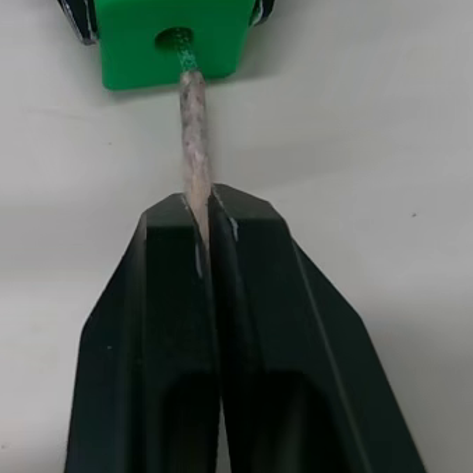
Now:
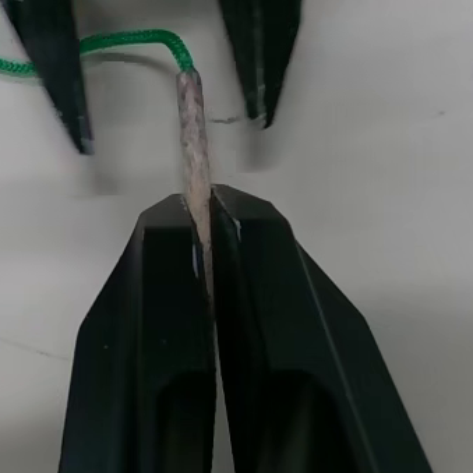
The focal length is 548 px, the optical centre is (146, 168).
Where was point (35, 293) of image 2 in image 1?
[62, 86]
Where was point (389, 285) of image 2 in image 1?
[371, 57]
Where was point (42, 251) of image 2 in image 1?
[66, 55]
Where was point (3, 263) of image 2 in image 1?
[32, 66]
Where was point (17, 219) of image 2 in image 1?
[42, 33]
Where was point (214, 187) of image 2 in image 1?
on the gripper
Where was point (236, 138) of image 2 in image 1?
out of view
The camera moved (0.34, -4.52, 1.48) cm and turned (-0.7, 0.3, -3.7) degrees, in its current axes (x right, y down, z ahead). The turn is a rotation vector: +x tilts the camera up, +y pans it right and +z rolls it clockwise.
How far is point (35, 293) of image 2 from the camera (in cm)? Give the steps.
In image 1: (62, 86)
Lens distortion: small
Without the rotation = (62, 86) rotated by (0.7, -0.3, 3.7) degrees = (65, 74)
Parallax in y = 74 - 293 = -219 px
Pixels from centre = 74 - 168 = -94 px
Depth = (focal length * move down - pixels from centre * move ahead) / parallax = (548 * (-4.52) - (-94) * 1.48) / (-219) = (-2476.96 - (-139.12)) / (-219) = -2337.84 / (-219) = 10.7 cm
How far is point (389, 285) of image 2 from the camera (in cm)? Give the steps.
In image 1: (371, 57)
Lens distortion: small
Without the rotation = (371, 57) rotated by (0.7, -0.3, 3.7) degrees = (375, 65)
Parallax in y = 65 - 285 = -220 px
Pixels from centre = 65 - 168 = -103 px
Depth = (focal length * move down - pixels from centre * move ahead) / parallax = (548 * (-4.52) - (-103) * 1.48) / (-220) = (-2476.96 - (-152.44)) / (-220) = -2324.52 / (-220) = 10.6 cm
